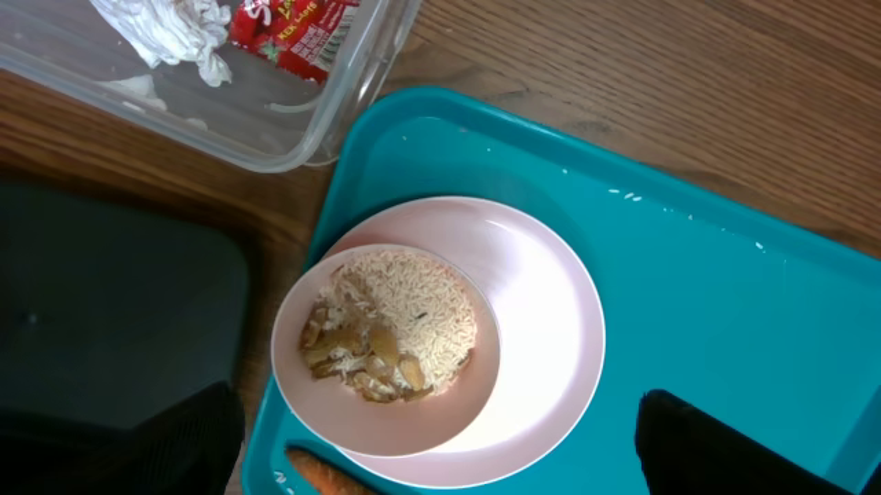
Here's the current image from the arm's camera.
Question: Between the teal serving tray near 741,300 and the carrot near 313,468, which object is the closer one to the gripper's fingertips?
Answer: the carrot

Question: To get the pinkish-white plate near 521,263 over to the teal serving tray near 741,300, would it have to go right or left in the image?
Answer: right

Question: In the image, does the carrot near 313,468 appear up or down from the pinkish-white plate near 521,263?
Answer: down

